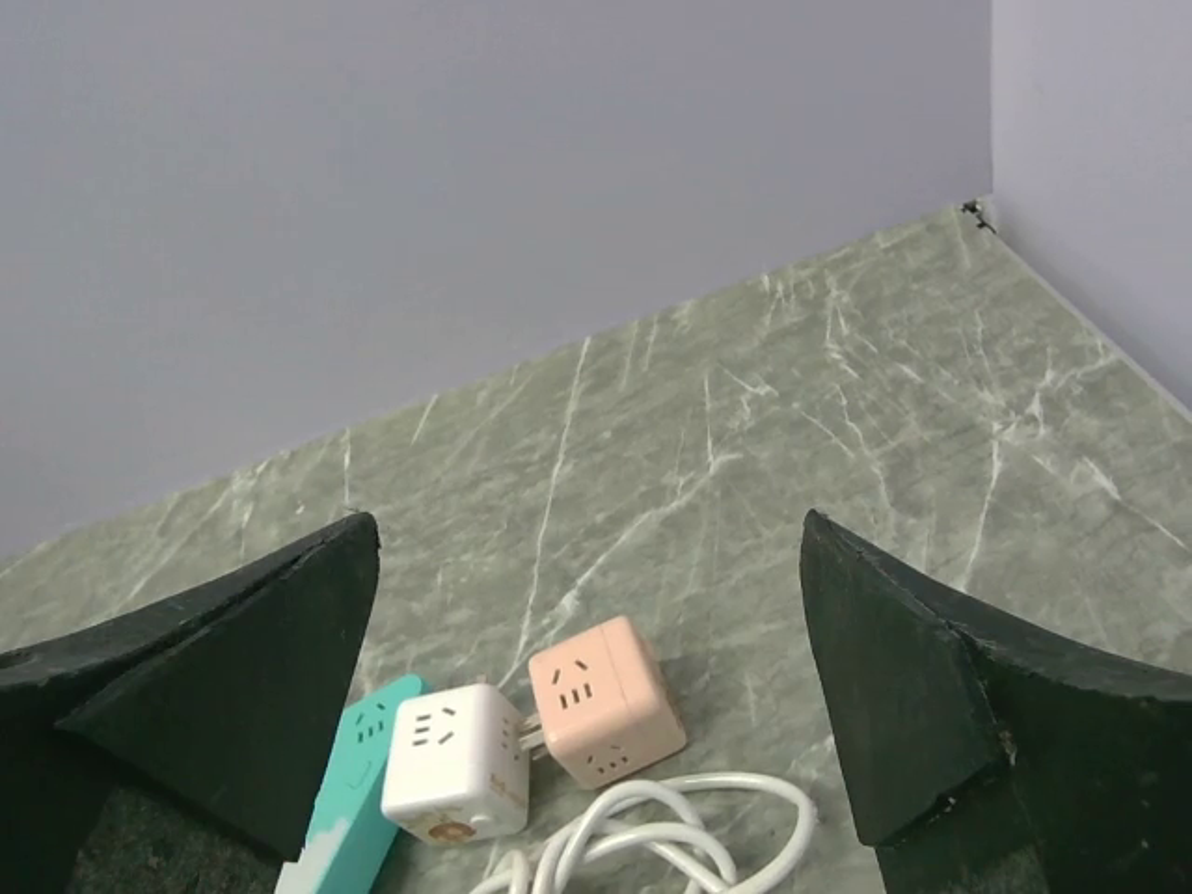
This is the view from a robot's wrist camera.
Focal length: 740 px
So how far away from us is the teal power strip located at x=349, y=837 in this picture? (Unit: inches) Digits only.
13.9
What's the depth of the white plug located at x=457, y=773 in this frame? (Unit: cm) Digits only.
34.1
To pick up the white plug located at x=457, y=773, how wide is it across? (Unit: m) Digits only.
0.068
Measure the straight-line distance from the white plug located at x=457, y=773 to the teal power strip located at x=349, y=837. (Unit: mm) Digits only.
67
